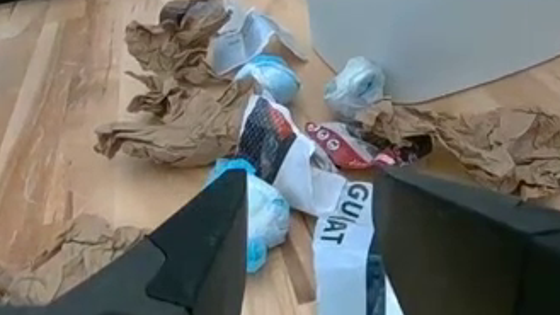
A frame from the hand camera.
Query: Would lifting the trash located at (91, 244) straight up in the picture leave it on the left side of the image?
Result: Yes.
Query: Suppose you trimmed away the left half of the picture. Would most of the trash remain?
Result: No.
